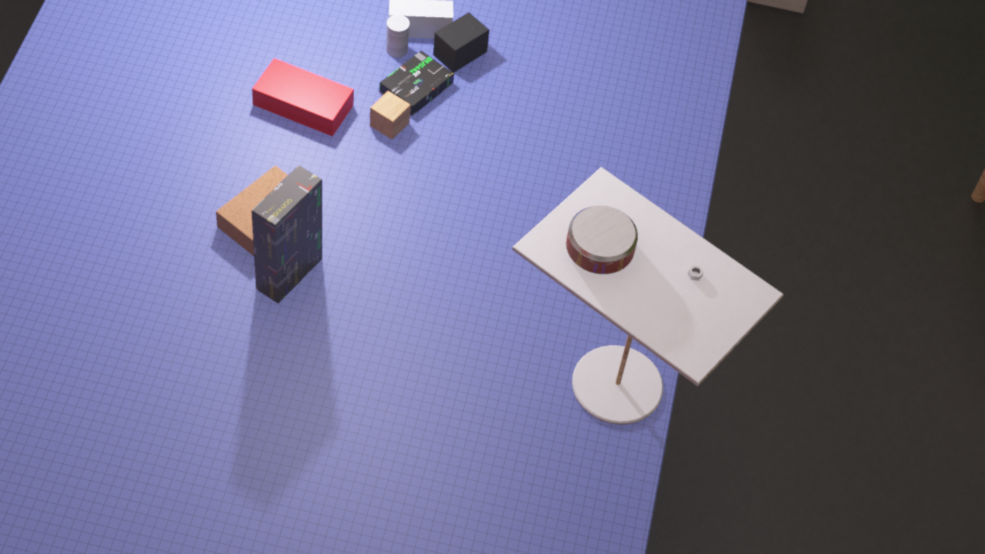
With the nut seen at column 697, row 270 set to zero depth, the box seen at column 418, row 81 sits at 0.47 meters.
With the spot at pixel column 587, row 309 set to zero depth, the spot at pixel column 862, row 450 sits at 0.85 meters.
With the spot at pixel column 479, row 29 set to zero depth, the spot at pixel column 978, row 84 sits at 1.20 meters.
The depth of the block seen at column 389, row 115 is 2.47 meters.
From the viewpoint of this photo, the spot at pixel column 469, row 44 is 2.56 meters away.
